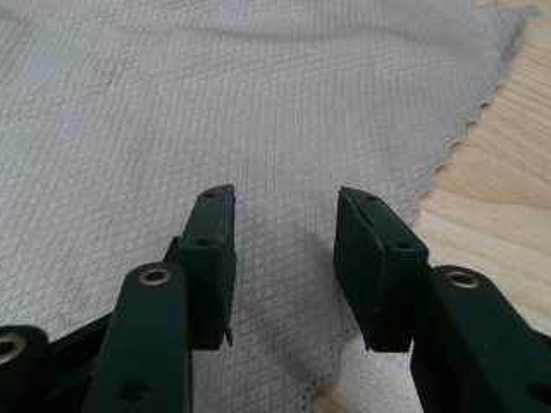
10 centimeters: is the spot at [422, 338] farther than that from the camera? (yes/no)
no
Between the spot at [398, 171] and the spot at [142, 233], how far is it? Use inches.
approx 3.5 inches
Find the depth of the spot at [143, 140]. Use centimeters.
13.0 centimeters, roughly.
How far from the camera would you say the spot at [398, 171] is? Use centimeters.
I'd say 13.2 centimeters.
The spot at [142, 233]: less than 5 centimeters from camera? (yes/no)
no
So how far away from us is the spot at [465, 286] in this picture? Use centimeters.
It's roughly 6.9 centimeters from the lens.
